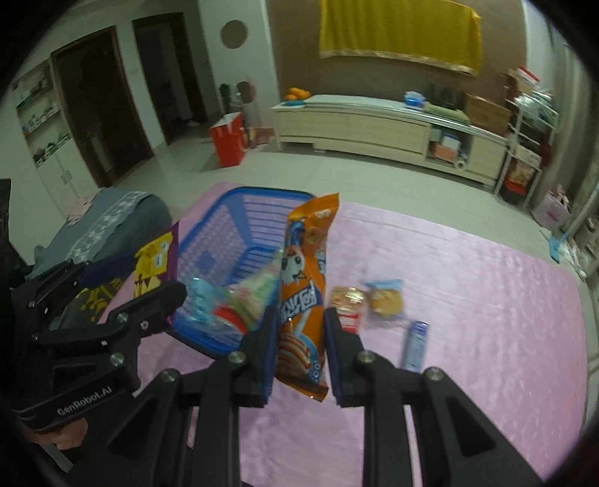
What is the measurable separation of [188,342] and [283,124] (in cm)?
168.8

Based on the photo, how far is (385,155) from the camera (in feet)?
4.627

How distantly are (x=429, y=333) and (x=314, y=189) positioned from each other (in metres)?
1.135

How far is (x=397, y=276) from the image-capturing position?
37.6 centimetres

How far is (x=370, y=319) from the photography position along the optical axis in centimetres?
33.2

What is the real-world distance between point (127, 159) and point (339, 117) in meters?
2.907

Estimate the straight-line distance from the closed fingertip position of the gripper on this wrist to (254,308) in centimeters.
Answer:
13.0

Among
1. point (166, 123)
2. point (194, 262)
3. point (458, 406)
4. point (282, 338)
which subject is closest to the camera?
point (458, 406)

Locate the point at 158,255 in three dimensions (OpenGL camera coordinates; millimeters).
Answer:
(-98, -1, -136)

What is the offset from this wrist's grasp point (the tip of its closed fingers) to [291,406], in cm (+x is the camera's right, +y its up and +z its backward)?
(-1.3, -16.8, -13.0)

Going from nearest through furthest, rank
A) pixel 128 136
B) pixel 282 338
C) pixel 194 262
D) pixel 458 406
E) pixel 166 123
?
pixel 458 406
pixel 282 338
pixel 194 262
pixel 128 136
pixel 166 123

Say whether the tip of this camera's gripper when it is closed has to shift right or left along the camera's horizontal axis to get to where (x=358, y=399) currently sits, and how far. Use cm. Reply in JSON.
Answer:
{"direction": "right", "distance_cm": 1.8}

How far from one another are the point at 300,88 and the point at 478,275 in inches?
74.86

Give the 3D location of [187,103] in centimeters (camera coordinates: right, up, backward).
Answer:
(-178.6, 239.2, -272.2)

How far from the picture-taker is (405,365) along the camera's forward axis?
263 mm

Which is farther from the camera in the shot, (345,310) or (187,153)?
(187,153)

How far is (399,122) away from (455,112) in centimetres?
41.1

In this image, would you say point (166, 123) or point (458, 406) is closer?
point (458, 406)

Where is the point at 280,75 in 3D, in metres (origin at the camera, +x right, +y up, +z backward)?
(-0.170, 1.519, -1.508)

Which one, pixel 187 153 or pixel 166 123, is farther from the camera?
pixel 166 123

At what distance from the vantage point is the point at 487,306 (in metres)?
0.305

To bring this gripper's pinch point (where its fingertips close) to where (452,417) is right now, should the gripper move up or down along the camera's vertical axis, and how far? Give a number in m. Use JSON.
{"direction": "down", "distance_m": 0.016}

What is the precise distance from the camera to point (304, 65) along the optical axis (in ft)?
4.515

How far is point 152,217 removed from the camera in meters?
0.697

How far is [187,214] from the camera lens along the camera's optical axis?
56.4cm

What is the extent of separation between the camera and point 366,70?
4.079ft

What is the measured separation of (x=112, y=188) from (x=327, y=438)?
1.349 m
